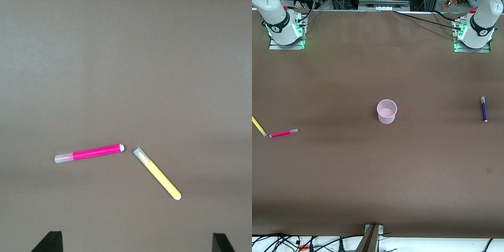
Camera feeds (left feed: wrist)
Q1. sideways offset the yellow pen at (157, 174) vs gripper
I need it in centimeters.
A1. 1.5 cm to the right

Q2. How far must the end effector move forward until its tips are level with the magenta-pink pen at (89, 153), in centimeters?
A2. approximately 32.6 cm

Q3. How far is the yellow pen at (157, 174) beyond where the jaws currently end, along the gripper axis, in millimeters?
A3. approximately 331 mm

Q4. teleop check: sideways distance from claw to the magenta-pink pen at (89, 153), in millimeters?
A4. 115 mm to the left

